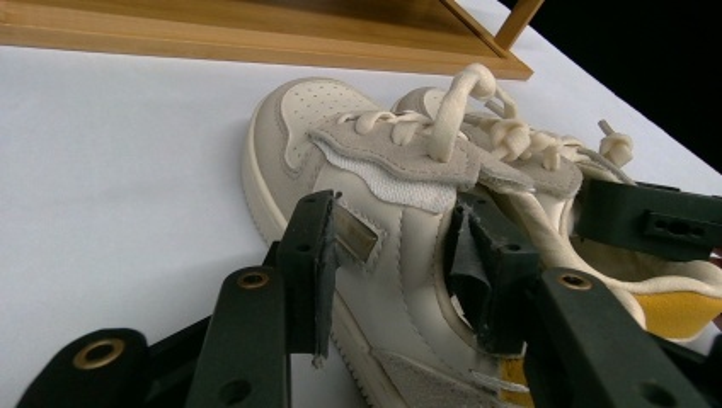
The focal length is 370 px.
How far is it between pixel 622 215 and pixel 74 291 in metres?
0.177

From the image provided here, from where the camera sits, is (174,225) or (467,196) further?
(174,225)

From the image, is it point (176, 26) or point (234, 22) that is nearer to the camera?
point (176, 26)

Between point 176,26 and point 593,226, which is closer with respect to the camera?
point 593,226

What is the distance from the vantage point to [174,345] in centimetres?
6.5

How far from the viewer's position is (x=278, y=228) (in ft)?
0.402

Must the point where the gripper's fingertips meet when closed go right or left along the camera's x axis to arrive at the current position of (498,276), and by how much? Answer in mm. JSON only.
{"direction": "right", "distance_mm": 18}

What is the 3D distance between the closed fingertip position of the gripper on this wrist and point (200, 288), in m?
0.069

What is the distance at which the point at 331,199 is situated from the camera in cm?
9.7

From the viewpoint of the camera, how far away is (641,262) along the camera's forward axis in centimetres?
13.8

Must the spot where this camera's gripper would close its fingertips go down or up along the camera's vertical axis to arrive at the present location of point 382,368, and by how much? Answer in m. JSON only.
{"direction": "down", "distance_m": 0.042}

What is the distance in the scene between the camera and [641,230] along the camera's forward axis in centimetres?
12.1

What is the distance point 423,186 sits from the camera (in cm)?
9.5

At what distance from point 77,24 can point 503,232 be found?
0.212 metres

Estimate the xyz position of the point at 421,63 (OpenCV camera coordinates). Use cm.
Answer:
(4.7, -10.9, 28.7)

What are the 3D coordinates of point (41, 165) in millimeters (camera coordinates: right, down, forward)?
(-117, -14, 134)

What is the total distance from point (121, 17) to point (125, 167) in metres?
0.097

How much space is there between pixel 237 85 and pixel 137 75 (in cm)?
4.8

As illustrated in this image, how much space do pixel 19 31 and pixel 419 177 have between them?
0.627ft

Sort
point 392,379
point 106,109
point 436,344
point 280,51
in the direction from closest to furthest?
point 436,344, point 392,379, point 106,109, point 280,51

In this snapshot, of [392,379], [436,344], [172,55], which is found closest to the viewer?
[436,344]

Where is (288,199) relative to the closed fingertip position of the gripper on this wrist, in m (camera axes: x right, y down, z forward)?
(-0.033, -0.009, 0.008)

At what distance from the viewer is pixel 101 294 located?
0.374 feet

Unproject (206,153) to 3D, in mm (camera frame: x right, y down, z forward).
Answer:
(-69, -23, 165)

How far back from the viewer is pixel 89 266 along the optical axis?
11.8 centimetres

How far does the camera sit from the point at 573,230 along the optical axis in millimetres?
145
